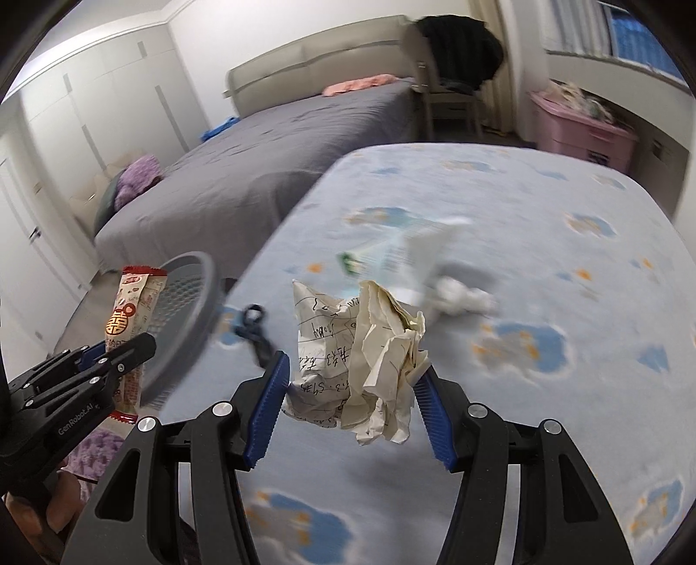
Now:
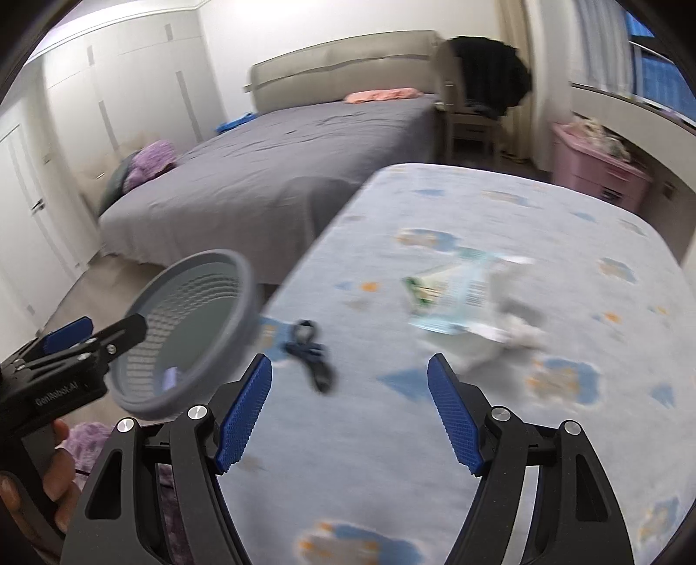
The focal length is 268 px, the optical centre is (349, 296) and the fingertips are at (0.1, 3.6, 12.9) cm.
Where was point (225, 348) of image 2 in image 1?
[186, 338]
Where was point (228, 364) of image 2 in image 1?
[192, 353]
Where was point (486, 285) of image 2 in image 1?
[404, 249]
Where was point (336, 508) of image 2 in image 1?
[273, 478]
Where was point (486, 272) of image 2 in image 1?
[404, 236]
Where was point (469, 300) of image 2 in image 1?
[386, 265]
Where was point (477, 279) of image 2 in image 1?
[394, 244]
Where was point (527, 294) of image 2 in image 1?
[475, 257]
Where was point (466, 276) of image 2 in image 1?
[387, 243]
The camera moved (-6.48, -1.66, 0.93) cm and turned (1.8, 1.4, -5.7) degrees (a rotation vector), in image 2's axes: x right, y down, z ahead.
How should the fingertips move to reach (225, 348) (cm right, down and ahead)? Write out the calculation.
Match in image 1: (186, 338)
Lens distortion: too large to triangulate
Estimated depth ~ 23.5 cm
Right of the camera ~ -11.9 cm
Down from the camera ~ 5.0 cm
From the fingertips = (right, down, depth) - fingertips = (-11.9, 5.0, 23.5) - (0.1, 3.6, 12.9) = (-12.0, 1.4, 10.6) cm
Between the fingers? no
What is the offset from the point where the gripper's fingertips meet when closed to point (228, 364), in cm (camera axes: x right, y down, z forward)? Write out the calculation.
Match in image 1: (192, 353)
Lens distortion: too large to triangulate
Estimated depth ~ 23.5 cm
Right of the camera ~ -11.8 cm
Down from the camera ~ 6.6 cm
From the fingertips = (right, down, depth) - fingertips = (-11.8, 6.6, 23.5) - (0.1, 3.6, 12.9) = (-11.9, 3.0, 10.6) cm
Between the fingers? no
